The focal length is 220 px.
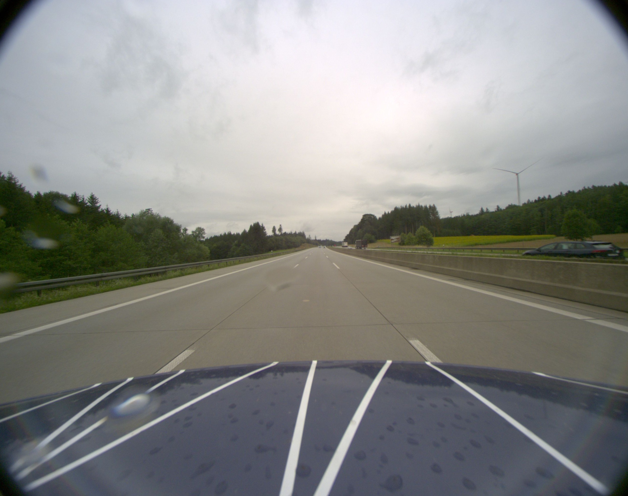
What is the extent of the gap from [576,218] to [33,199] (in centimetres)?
11850

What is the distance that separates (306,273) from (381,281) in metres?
5.67

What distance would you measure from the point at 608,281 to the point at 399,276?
6.95 meters

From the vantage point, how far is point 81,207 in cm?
5264

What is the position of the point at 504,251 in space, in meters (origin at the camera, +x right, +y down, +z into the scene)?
(24.87, 0.19, 29.02)

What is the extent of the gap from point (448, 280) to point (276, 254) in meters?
41.3

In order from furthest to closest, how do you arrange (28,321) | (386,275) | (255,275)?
(255,275), (386,275), (28,321)

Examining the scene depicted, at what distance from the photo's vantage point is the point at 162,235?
1598 inches

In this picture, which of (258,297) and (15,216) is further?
(15,216)

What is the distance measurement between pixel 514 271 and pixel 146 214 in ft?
180

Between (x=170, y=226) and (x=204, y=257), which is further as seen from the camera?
(x=204, y=257)

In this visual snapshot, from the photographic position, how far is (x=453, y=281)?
994cm

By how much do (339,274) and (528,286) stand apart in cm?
829

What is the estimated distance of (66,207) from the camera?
50694mm

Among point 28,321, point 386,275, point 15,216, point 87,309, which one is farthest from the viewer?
point 15,216

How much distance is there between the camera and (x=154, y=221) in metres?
41.6

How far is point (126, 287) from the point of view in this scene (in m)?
10.3

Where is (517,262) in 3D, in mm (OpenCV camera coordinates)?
(7768, 481, 8467)

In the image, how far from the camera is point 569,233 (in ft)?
157

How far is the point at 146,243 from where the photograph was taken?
1615 inches

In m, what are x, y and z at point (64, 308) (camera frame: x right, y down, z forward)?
(-8.17, 1.88, 7.18)

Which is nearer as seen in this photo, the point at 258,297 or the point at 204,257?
the point at 258,297

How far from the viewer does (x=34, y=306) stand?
724 centimetres
